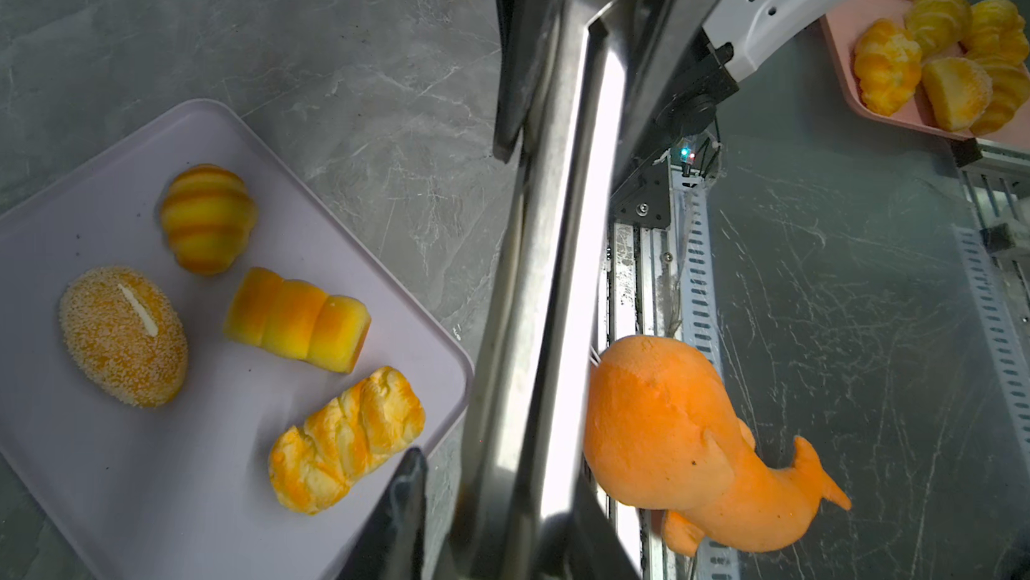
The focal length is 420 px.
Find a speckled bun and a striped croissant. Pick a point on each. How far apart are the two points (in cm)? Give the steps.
Speckled bun: pixel (122, 337), depth ≈ 29.3 cm
Striped croissant: pixel (207, 219), depth ≈ 33.5 cm
Gap across the image ≈ 8.5 cm
Depth gap = 33.5 - 29.3 = 4.2 cm
Straight-line distance = √(gap across the image² + depth gap²) = √(8.5² + 4.2²) = 9.5 cm
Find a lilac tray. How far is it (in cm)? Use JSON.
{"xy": [12, 255], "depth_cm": 34.0}
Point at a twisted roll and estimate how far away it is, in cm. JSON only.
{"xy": [346, 437], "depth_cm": 29.9}
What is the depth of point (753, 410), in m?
0.402
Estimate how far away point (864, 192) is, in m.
0.519
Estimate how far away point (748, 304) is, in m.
0.442
